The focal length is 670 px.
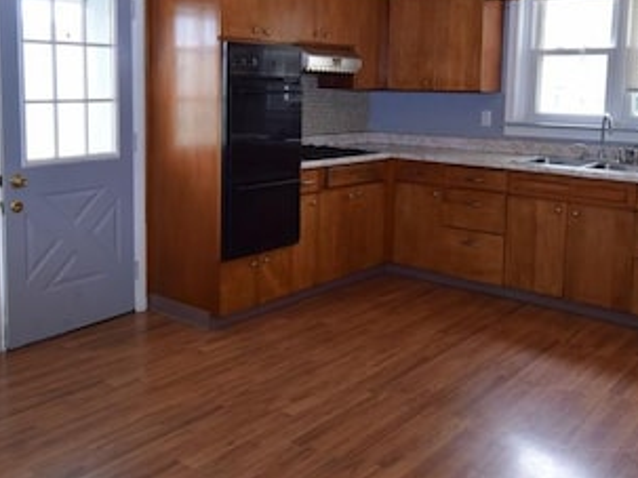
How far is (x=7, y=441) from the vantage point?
2.79 m

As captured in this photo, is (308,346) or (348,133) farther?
(348,133)

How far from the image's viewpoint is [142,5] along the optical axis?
392cm

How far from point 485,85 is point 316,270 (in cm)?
185

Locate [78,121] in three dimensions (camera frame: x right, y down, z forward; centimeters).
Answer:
(-137, -68, 375)

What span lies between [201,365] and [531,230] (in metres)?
2.30

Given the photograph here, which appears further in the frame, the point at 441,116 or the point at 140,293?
the point at 441,116

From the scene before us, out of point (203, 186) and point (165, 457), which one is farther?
point (203, 186)

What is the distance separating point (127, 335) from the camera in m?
3.91

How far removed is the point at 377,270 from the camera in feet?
16.9

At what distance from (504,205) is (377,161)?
0.95 meters

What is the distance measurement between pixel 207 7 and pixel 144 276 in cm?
173

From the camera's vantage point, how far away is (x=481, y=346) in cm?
387

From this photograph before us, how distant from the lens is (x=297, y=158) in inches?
166

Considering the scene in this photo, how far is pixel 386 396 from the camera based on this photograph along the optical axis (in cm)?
325

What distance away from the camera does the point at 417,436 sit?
2.91 meters

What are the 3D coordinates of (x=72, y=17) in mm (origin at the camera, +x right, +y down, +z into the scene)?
(-1383, -1240, 3614)

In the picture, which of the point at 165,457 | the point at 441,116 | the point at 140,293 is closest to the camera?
the point at 165,457

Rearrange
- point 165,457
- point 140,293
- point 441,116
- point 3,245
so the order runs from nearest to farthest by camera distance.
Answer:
point 165,457 < point 3,245 < point 140,293 < point 441,116

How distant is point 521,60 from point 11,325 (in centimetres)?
386

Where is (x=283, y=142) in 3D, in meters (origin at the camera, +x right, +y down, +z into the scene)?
(-0.22, -0.60, 4.08)

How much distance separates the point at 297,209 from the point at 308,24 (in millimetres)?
1317

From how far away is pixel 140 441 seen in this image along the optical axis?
9.20ft
